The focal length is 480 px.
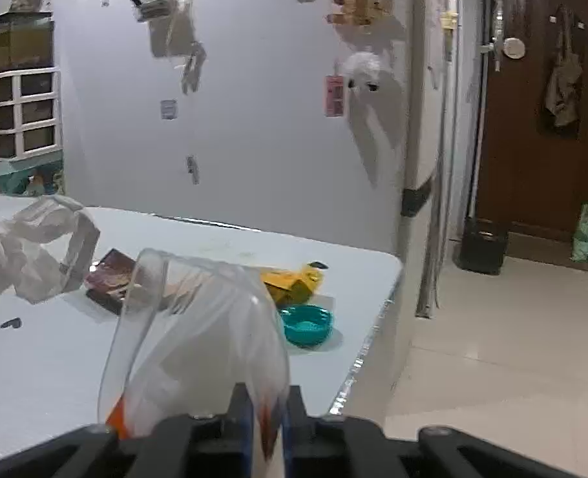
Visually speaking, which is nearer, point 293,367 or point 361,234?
point 293,367

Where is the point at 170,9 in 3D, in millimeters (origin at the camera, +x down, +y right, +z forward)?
(-647, -333, 1204)

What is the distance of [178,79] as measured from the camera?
4.238 feet

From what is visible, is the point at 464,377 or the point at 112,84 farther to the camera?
the point at 464,377

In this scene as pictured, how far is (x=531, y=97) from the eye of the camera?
274.1cm

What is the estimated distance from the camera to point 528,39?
264.1 cm

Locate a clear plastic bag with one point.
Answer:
(196, 340)

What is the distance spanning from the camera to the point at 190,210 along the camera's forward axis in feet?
4.633

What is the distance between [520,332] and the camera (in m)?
1.920

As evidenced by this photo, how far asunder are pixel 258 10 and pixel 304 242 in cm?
76.2

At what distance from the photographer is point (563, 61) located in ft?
8.509

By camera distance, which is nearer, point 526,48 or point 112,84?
point 112,84

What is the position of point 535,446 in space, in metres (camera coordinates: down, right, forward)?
(0.624, 0.759, 1.257)

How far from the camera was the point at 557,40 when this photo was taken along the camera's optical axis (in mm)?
2572

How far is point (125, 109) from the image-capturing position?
1392mm

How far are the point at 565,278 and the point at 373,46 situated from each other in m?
2.087

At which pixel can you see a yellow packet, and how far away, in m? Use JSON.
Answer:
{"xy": [293, 281], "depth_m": 0.484}

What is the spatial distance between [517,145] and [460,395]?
1985 mm

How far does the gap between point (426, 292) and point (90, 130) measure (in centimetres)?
145.4
